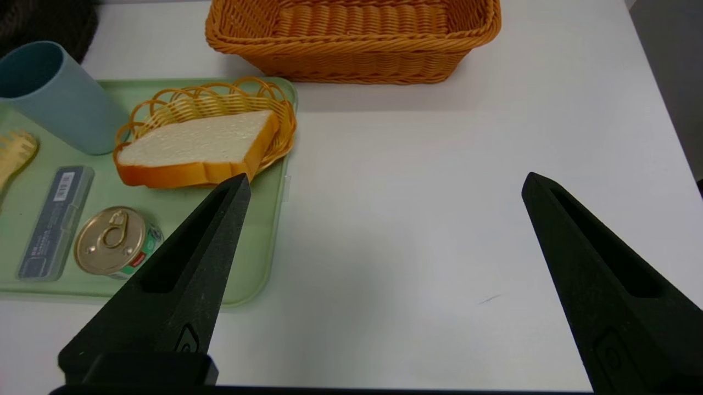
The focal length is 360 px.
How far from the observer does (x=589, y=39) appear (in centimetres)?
42.7

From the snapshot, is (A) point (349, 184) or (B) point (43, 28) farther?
(B) point (43, 28)

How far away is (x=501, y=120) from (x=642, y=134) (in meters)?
0.140

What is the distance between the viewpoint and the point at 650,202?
1.089 ft

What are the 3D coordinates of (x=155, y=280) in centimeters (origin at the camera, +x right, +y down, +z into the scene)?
(-4.4, 1.8, 7.8)

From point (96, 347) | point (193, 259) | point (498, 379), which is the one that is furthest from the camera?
point (498, 379)

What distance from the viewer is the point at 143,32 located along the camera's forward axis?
50.3cm

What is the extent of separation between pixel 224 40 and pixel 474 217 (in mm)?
300

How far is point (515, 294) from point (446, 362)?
0.084m

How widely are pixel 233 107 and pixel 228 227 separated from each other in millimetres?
316

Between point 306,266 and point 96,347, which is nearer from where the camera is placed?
point 96,347

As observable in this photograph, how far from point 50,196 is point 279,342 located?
0.293 meters

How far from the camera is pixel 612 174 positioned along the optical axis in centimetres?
34.8

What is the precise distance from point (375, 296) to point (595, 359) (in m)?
0.245

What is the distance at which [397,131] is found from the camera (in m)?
0.391

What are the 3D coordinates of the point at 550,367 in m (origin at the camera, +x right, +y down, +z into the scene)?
(0.155, 0.133, 0.279)

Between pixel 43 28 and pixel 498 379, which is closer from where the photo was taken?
pixel 498 379

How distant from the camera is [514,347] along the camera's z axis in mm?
288

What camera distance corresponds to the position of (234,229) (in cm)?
10.4

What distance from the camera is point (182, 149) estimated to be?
31.0 centimetres

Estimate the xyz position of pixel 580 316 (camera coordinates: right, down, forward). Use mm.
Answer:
(54, 28, 85)

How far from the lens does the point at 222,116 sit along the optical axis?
15.21 inches

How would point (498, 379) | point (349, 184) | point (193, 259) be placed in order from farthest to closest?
point (349, 184) > point (498, 379) > point (193, 259)
